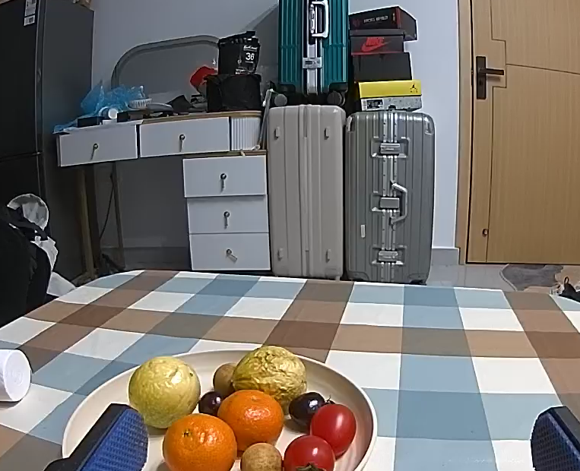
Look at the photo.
[request] Does point (219,367) or point (315,164) sit farther from the camera? Tell me briefly.
[reply] Of point (219,367) and point (315,164), the more distant from the viewpoint is point (315,164).
[request] Does point (194,20) or point (244,199) sit farther from the camera? Tell me briefly.
[reply] Of point (194,20) and point (244,199), the more distant from the viewpoint is point (194,20).
[request] Does point (328,183) or point (524,190) sit farther from the camera? Tell me briefly.
[reply] Of point (328,183) and point (524,190), the more distant from the viewpoint is point (524,190).
[request] what is distance of point (471,165) to the camera
Tell me briefly.
[reply] Point (471,165) is at a depth of 2.18 m.
[request] Can you measure point (328,183) to point (315,164)? Tell me briefly.
[reply] Going straight from point (328,183) to point (315,164) covers 0.09 m.
